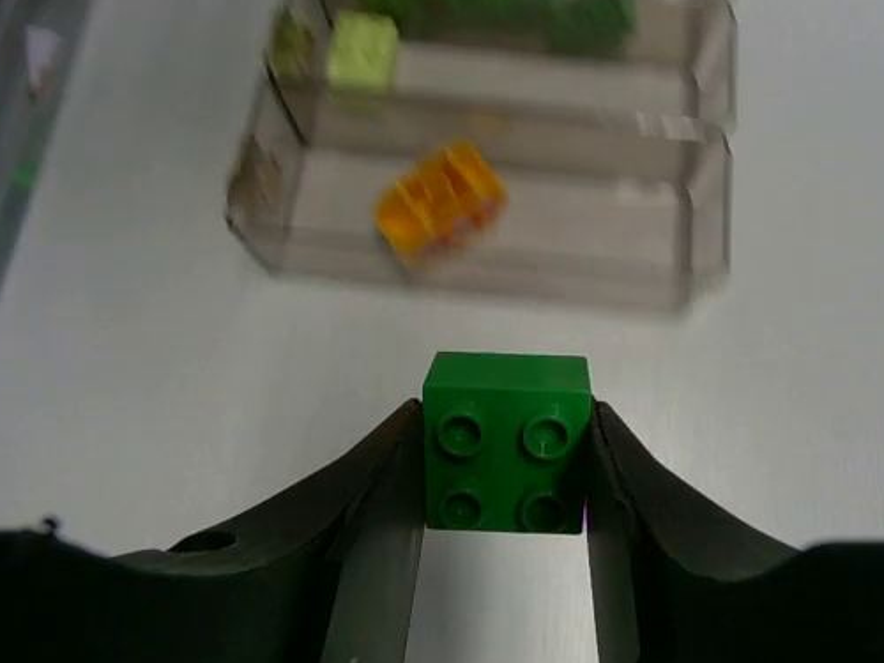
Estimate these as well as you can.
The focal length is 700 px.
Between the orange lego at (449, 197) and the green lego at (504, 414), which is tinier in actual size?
The green lego.

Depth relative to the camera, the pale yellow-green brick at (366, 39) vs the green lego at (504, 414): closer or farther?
Farther.

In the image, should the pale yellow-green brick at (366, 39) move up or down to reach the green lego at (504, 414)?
Down.

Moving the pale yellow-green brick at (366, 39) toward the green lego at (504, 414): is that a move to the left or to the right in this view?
Right.

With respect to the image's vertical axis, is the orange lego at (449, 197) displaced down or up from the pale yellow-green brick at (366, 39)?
Down.

